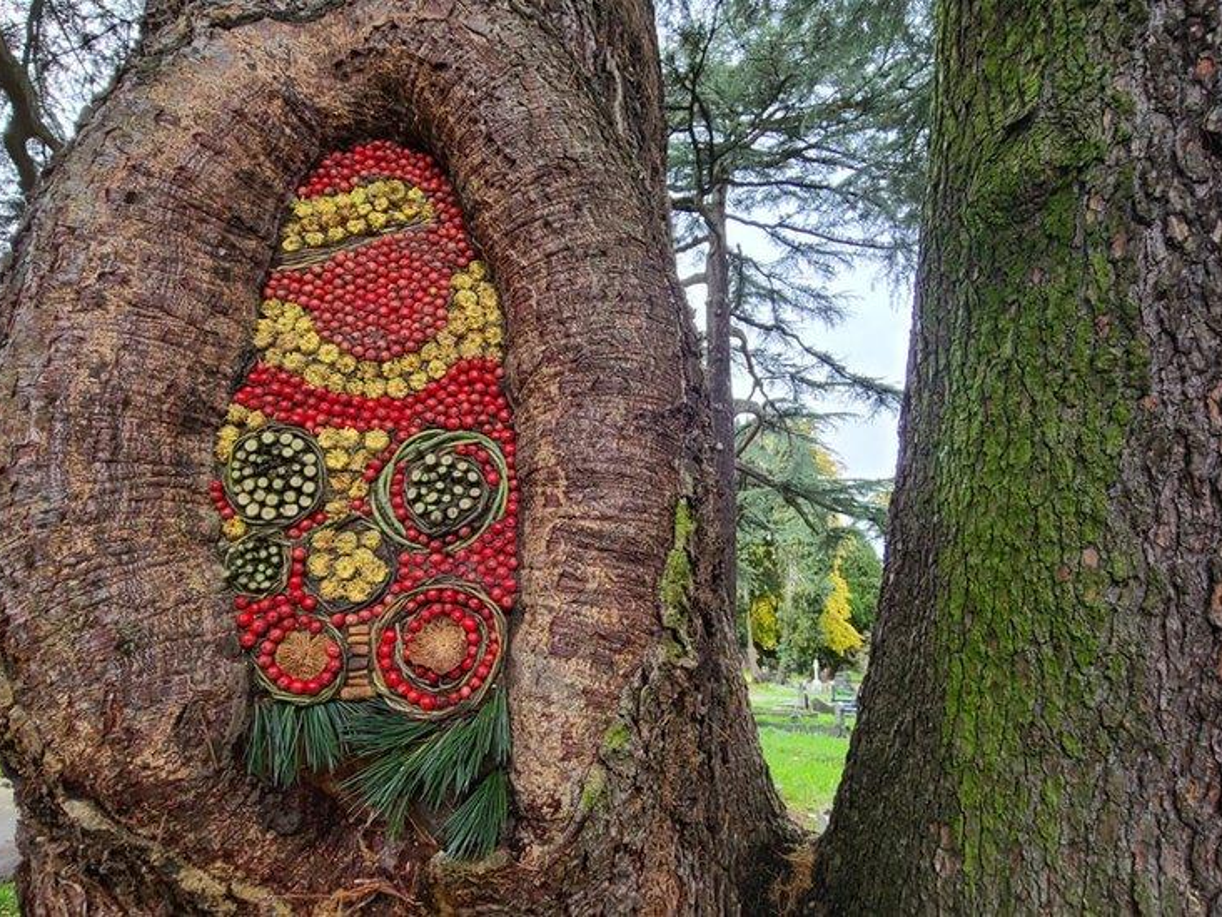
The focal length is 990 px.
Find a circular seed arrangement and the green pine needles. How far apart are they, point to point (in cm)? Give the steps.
Circular seed arrangement: at (438, 648), depth: about 101.1 cm
Green pine needles: at (394, 762), depth: about 97.6 cm
Difference across the image: about 11.2 cm
Depth difference = 101.1 - 97.6 = 3.5 cm
Total distance = sqrt(difference across the image^2 + depth difference^2) = sqrt(11.2^2 + 3.5^2) = 11.7 cm
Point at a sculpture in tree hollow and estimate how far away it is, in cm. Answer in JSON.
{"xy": [376, 496], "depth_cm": 105.9}
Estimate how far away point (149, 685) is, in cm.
90.6
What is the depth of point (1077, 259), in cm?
91.5
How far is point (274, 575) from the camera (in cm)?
102.0
